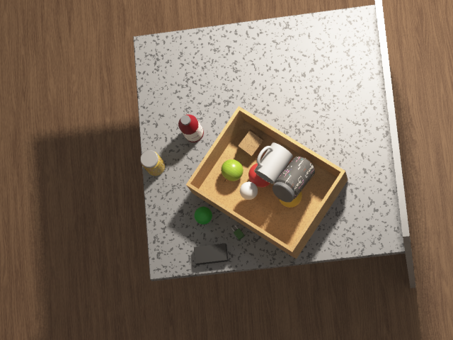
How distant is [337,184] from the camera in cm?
428.2

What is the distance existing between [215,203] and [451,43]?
1317 millimetres

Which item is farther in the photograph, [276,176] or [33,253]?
[33,253]

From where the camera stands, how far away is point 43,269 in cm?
515.2

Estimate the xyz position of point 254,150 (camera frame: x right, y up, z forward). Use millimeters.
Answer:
(89, 62, 4402)

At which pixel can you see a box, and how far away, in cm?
(250, 142), 439.9 cm

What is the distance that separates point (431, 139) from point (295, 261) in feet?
3.163

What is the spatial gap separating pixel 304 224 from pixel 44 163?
1300 mm

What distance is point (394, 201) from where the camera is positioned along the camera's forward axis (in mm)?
4345

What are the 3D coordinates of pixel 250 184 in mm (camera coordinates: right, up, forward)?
(74, -45, 4338)

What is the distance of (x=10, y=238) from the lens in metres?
5.200

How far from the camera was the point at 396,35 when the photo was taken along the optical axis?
516.3 cm

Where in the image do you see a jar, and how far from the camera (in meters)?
[152,163], 4.376 meters

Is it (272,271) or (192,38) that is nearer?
(192,38)

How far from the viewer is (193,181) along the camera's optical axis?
14.283ft

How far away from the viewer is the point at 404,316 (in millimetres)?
4909

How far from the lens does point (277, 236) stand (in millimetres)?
4371

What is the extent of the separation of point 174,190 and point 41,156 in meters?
0.968

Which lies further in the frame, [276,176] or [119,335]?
[119,335]
